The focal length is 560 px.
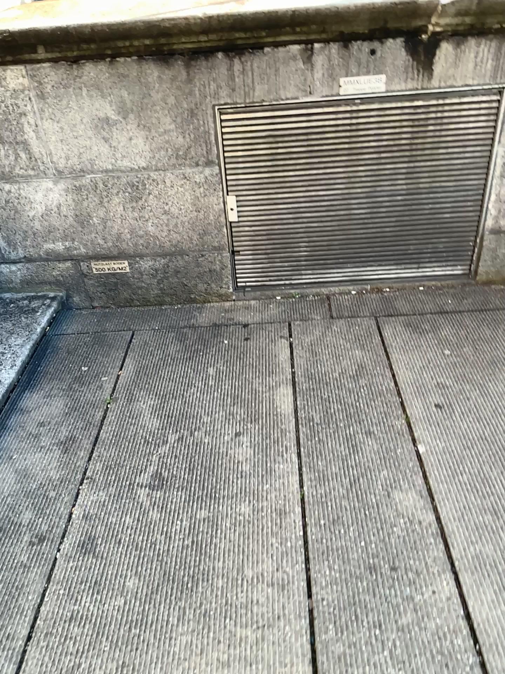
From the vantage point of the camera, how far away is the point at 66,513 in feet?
5.91

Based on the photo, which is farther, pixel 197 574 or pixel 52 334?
pixel 52 334

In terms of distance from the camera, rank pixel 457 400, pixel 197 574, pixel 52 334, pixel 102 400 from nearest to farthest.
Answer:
pixel 197 574 < pixel 457 400 < pixel 102 400 < pixel 52 334

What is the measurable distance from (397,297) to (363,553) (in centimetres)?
141

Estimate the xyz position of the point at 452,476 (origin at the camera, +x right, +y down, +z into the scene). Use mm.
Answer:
(651, 475, 1800)

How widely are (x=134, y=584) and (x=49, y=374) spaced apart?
1.14m

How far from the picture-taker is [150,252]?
2.68 metres

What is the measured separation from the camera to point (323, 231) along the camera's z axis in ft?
8.48

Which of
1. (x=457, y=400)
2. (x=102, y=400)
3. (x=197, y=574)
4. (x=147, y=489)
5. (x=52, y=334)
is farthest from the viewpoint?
(x=52, y=334)

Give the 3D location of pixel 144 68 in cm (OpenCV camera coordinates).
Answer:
(-42, -103, 220)

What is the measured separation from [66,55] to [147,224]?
2.48 feet

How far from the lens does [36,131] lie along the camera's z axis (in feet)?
7.74

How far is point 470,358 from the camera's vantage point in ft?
7.55

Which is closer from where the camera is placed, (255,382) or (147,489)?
(147,489)

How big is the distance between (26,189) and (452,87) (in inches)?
73.6

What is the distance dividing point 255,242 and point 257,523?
137cm

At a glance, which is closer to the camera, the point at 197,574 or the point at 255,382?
the point at 197,574

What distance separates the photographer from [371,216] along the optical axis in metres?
2.53

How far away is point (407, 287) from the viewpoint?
8.95 feet

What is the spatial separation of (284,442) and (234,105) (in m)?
1.36

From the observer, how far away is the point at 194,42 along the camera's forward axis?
6.85 ft

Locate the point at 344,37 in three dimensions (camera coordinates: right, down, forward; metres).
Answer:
(0.35, -1.11, 2.11)

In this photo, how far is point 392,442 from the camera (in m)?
1.95
